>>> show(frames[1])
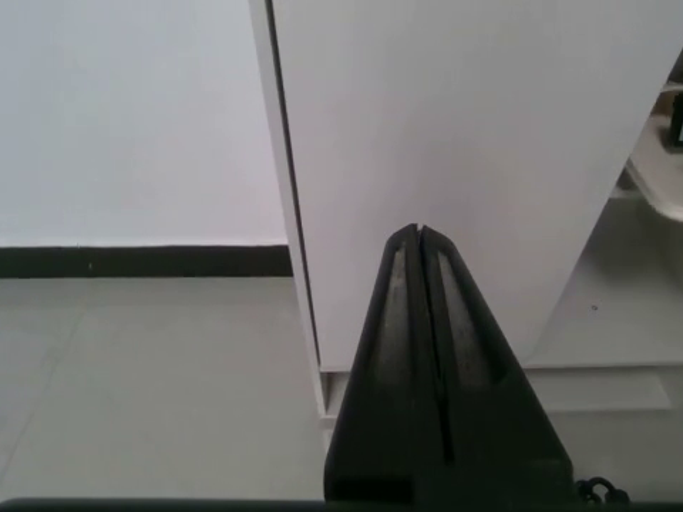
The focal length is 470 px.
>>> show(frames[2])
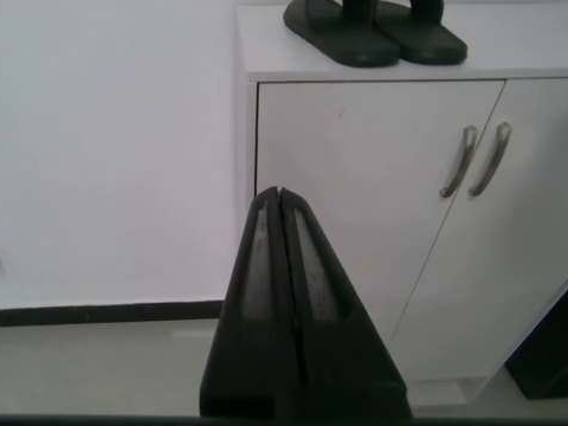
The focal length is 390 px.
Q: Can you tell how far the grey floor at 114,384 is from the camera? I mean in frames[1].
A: Approximately 0.511 m.
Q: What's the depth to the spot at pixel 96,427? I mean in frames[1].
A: Approximately 0.484 m.
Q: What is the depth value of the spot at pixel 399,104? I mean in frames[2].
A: Approximately 0.306 m.
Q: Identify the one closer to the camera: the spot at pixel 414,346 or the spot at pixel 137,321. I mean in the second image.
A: The spot at pixel 414,346.
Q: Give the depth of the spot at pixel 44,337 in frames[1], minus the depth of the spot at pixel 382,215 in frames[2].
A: 0.171 m.
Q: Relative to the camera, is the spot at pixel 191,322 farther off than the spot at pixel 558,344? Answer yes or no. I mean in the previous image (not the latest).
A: Yes.
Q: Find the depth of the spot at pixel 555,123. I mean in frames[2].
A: Approximately 0.349 m.
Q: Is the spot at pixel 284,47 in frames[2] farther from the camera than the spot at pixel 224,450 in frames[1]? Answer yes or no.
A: No.
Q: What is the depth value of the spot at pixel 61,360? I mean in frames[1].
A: Approximately 0.532 m.
